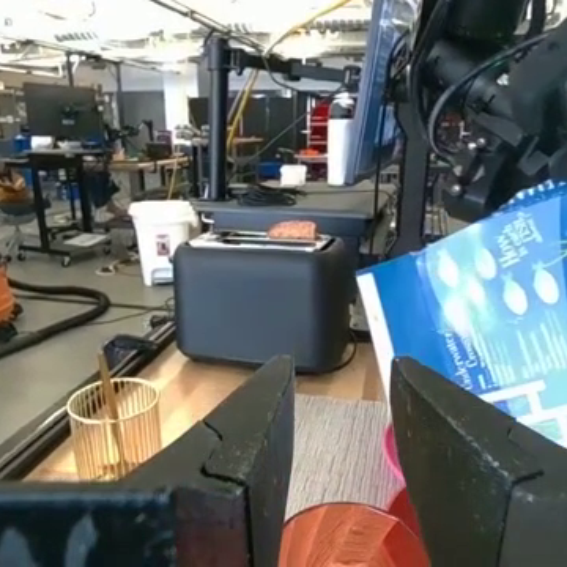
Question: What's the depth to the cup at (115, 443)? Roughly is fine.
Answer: About 44 cm.

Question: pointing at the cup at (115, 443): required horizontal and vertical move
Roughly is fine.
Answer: 17 cm to the left and 22 cm down to line up with the cup at (115, 443).

